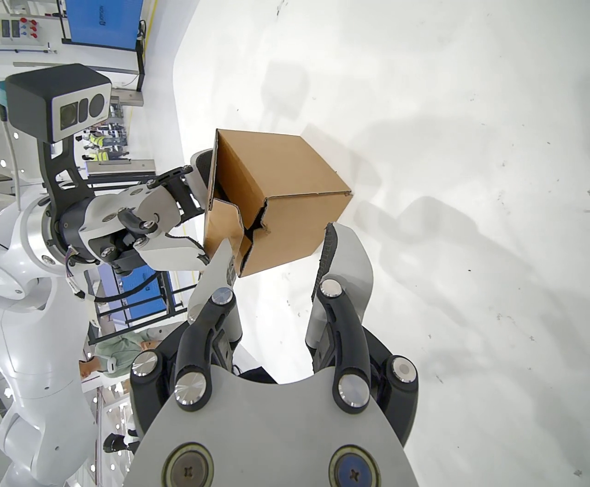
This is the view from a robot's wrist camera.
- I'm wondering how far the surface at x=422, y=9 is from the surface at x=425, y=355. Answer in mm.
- 210 mm
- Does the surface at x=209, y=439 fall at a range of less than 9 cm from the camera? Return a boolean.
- True
